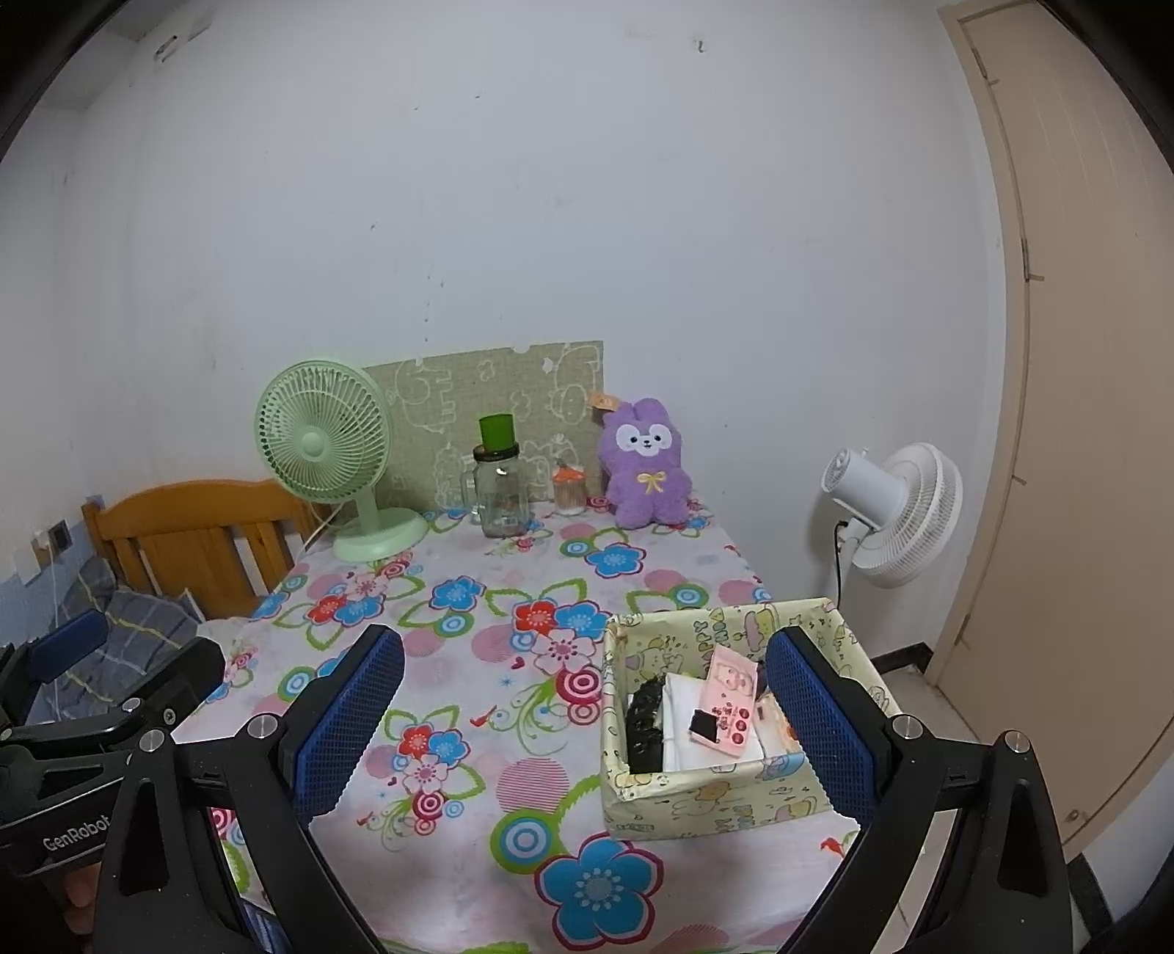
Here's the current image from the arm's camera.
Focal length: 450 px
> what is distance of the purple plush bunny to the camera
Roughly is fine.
70 centimetres
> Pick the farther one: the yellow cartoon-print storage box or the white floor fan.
the white floor fan
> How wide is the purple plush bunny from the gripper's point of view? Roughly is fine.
13 centimetres
